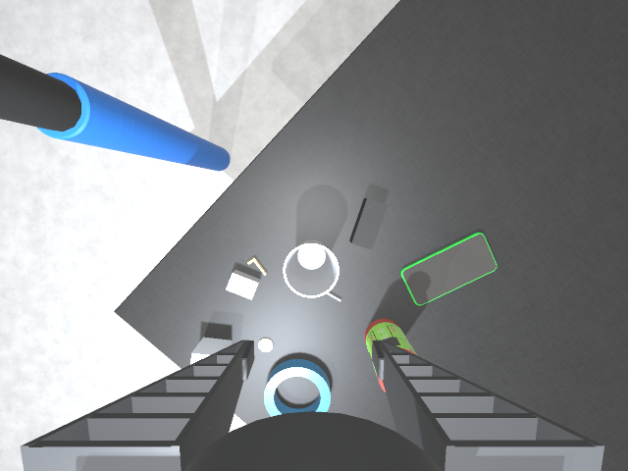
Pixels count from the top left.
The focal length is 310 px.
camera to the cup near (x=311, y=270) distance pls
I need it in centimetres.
47.9 centimetres

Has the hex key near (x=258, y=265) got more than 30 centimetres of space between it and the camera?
yep

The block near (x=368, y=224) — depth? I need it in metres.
0.447 metres

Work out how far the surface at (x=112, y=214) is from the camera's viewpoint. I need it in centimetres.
119.2 centimetres

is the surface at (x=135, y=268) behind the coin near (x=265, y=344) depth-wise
yep

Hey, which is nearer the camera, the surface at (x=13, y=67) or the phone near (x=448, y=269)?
the surface at (x=13, y=67)

